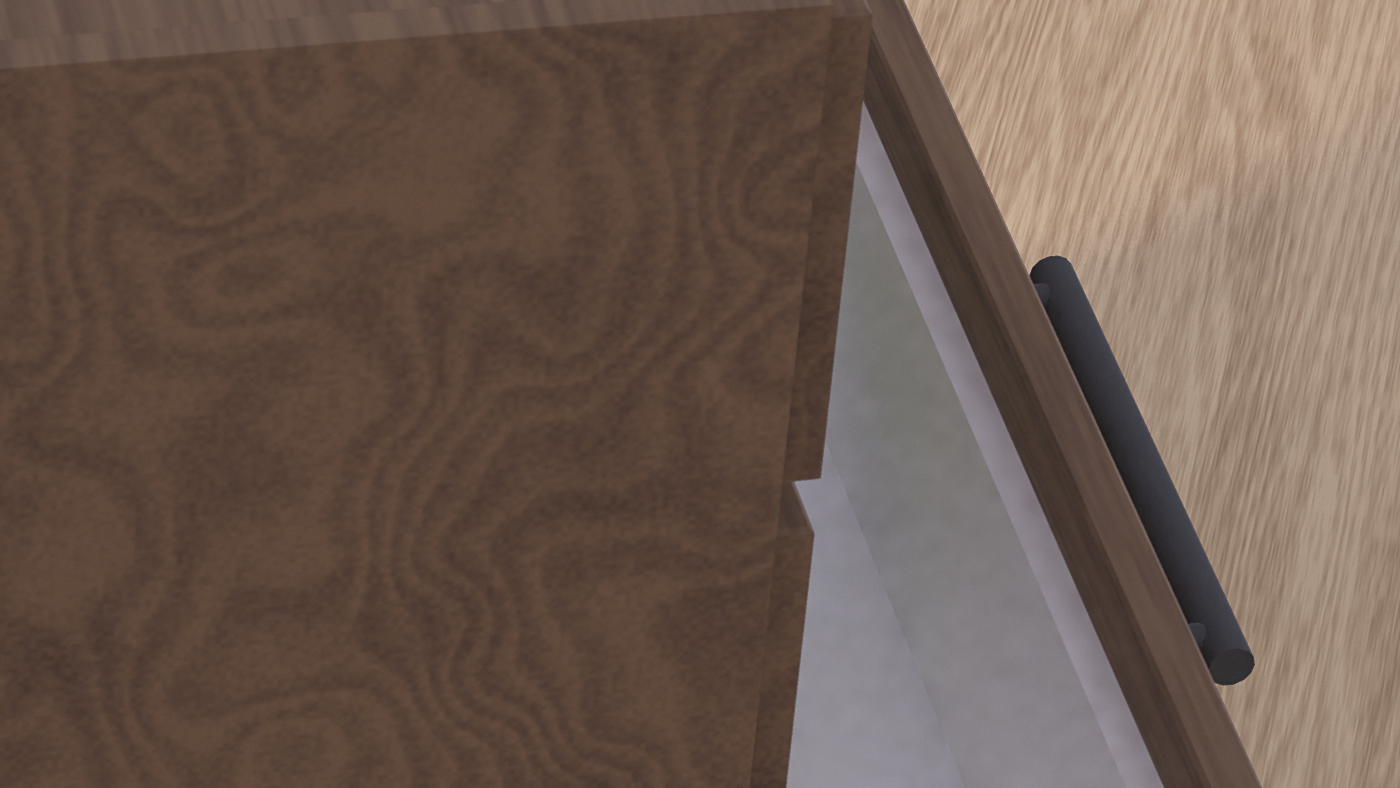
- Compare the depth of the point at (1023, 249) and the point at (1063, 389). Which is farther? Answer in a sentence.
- Between the point at (1023, 249) and the point at (1063, 389), the greater distance from the camera belongs to the point at (1023, 249).
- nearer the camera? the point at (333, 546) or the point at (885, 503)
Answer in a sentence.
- Between the point at (333, 546) and the point at (885, 503), the one more in the foreground is the point at (333, 546).
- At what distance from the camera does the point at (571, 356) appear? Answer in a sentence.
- As far as I can tell, the point at (571, 356) is 116 centimetres from the camera.
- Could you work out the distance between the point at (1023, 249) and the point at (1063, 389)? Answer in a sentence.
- Measured point to point, the point at (1023, 249) and the point at (1063, 389) are 64 centimetres apart.
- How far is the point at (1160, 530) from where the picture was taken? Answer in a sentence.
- As far as I can tell, the point at (1160, 530) is 149 centimetres from the camera.
